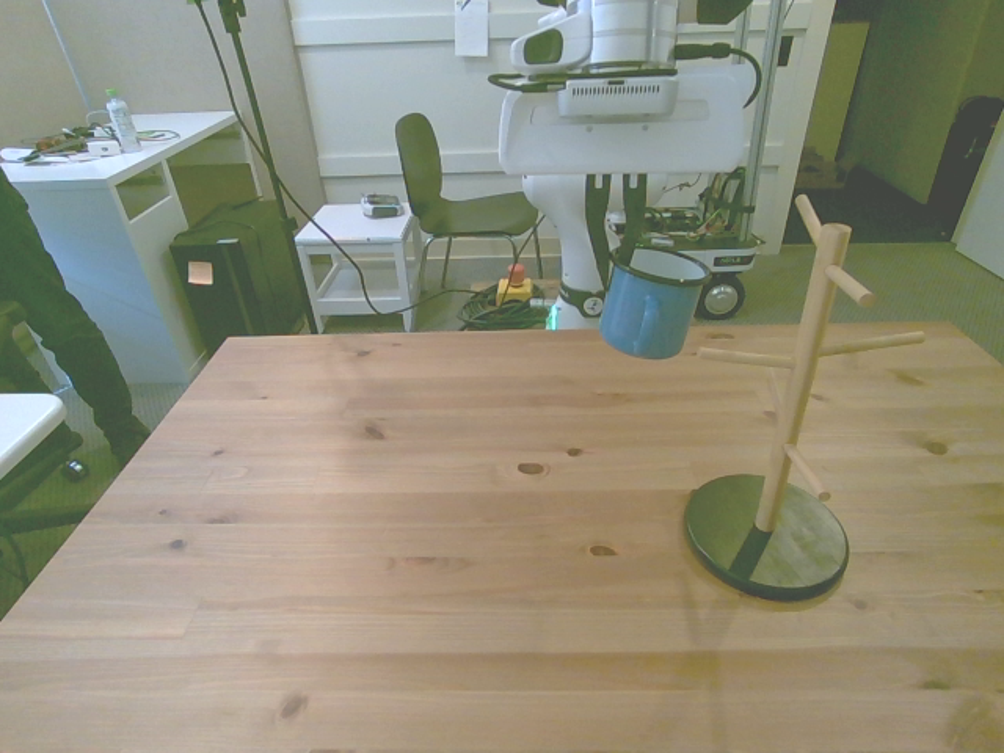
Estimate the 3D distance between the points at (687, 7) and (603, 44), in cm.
13.4
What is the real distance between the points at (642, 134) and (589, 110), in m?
0.048
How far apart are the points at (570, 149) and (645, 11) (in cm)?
11.1
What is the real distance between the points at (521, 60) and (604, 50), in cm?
6.6
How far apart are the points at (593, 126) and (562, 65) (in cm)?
5.3
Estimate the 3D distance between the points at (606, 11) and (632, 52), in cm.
3.4
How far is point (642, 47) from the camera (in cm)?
45.2
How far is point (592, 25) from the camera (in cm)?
45.4
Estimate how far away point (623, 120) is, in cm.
49.1
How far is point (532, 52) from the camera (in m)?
0.476
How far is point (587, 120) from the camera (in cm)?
49.7
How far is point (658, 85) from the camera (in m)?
0.477
